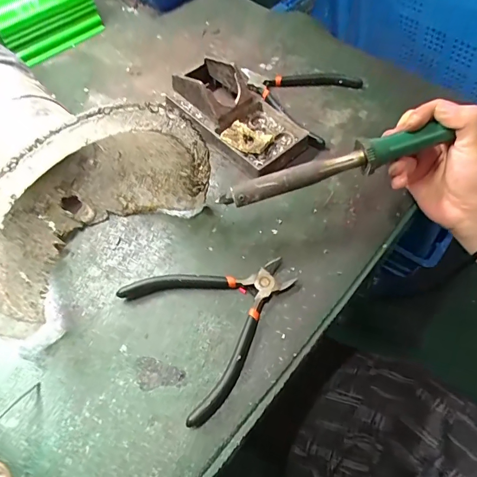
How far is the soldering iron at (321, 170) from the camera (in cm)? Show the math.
Edges: (235, 204), (444, 126)
Physical size across the line of sight ≈ 19.6 cm
Size in pixels = sqrt((444 - 235)^2 + (204 - 126)^2) = 223 px
Focal length ≈ 390 px
Depth = focal length * physical size / size in pixels = 390 * 19.6 / 223 = 34.3 cm
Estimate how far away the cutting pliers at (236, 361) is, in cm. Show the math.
Edges: (279, 257), (187, 426)
Physical size across the line of sight ≈ 16.5 cm
Size in pixels = sqrt((279 - 187)^2 + (426 - 257)^2) = 192 px
Depth = focal length * physical size / size in pixels = 390 * 16.5 / 192 = 33.5 cm
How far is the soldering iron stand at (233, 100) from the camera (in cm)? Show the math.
Edges: (172, 75), (325, 144)
Physical size across the line of sight ≈ 18.5 cm
Size in pixels = sqrt((325 - 172)^2 + (144 - 75)^2) = 168 px
Depth = focal length * physical size / size in pixels = 390 * 18.5 / 168 = 42.9 cm
